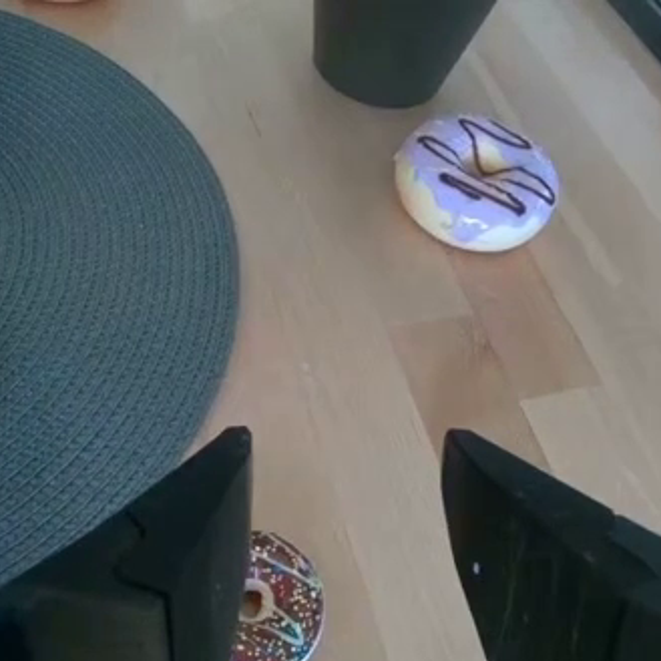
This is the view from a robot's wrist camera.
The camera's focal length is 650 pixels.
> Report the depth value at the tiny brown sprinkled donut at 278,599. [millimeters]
approximately 211 millimeters
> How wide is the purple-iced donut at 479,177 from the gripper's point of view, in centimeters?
approximately 8.1 centimeters
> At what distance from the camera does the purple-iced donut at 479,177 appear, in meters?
approximately 0.321 meters
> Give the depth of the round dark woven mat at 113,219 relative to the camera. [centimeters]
approximately 30.4 centimeters
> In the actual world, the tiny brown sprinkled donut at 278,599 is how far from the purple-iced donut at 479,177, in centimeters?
approximately 22.3 centimeters
